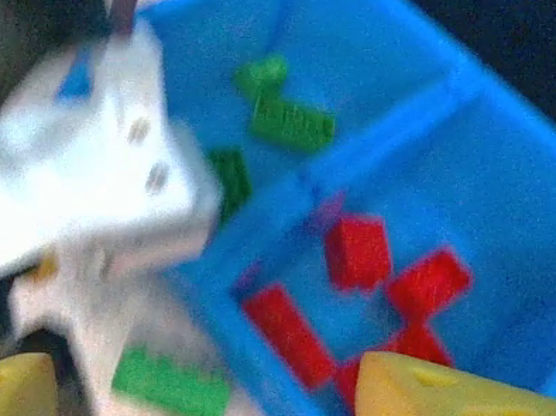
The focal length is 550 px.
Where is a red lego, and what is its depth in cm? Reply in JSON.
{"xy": [270, 308], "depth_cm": 34.3}
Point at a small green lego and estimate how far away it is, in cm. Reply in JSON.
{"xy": [194, 395], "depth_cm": 30.3}
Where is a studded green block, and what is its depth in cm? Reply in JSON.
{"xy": [229, 164], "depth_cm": 39.3}
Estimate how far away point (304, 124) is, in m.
0.429
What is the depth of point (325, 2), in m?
0.421
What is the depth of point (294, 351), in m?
0.332
